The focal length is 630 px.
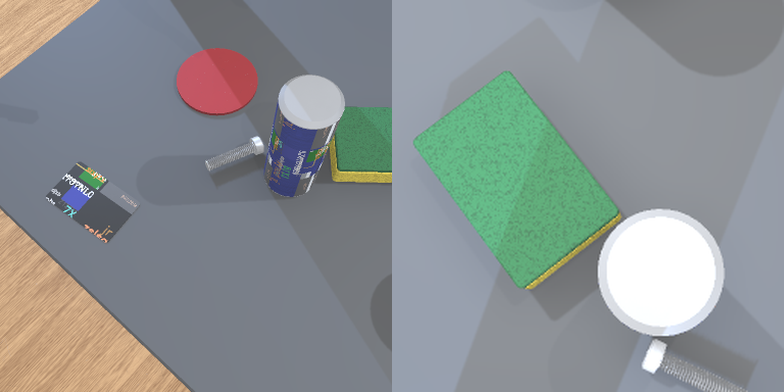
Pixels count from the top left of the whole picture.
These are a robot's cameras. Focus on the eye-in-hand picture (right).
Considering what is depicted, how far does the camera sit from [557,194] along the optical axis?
379 mm

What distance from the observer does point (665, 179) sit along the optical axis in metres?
0.403

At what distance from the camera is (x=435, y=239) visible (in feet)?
1.353

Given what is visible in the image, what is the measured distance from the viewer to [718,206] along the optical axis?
0.396m

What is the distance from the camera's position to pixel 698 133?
1.329 feet

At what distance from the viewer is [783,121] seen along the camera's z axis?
1.314ft

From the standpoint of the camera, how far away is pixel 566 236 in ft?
1.228

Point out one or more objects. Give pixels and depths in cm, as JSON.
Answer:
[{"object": "can", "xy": [660, 273], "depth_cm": 26.2}, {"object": "sponge", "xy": [516, 180], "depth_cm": 38.3}, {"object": "bolt", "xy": [692, 374], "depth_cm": 36.9}]
